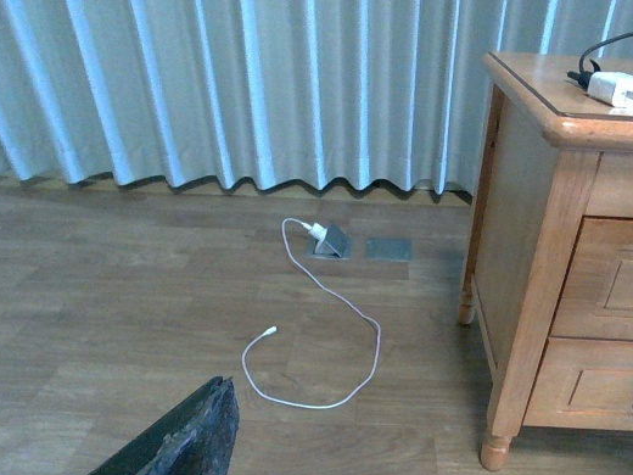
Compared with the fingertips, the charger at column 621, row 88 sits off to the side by 20.5 cm right.
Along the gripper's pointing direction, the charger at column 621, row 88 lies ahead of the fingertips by 38.6 cm.
